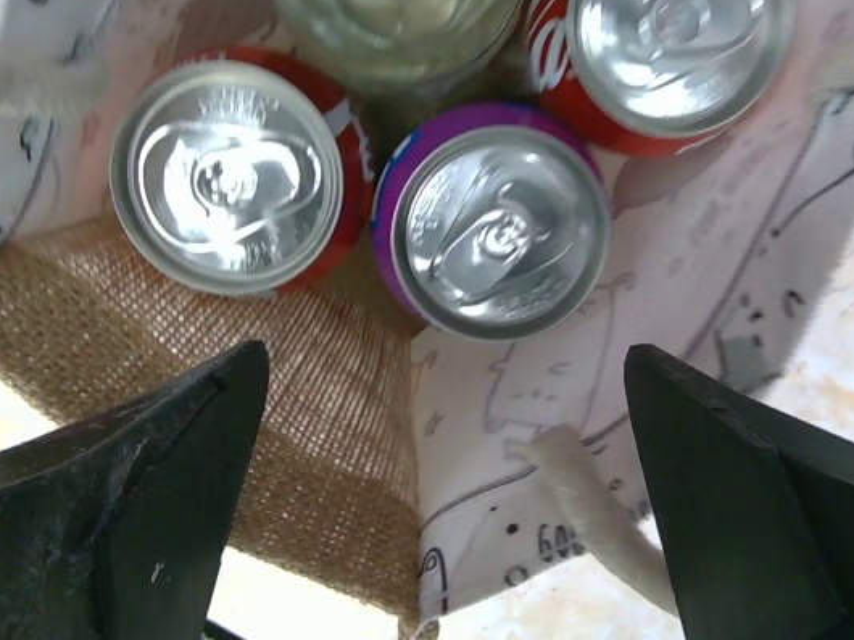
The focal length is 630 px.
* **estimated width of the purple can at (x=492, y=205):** 0.060m.
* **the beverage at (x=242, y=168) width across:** 0.058m.
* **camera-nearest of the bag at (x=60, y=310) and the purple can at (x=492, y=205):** The bag.
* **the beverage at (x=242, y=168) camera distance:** 0.146m.
